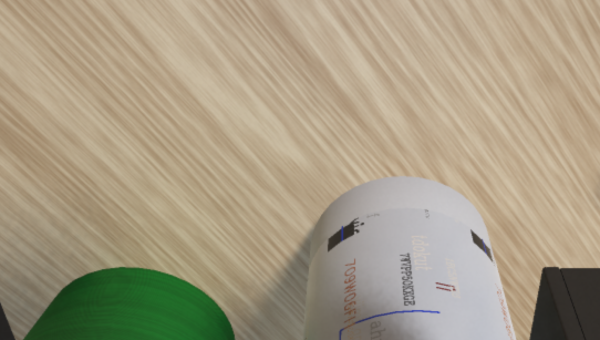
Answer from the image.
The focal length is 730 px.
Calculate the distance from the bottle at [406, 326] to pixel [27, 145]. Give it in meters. 0.111 m
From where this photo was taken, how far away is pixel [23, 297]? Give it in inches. 8.7 in
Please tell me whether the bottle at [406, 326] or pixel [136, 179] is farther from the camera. pixel [136, 179]
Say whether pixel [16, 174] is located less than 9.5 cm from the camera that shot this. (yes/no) no
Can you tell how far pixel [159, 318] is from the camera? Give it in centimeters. 19.5 cm
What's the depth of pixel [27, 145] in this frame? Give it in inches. 7.6 in
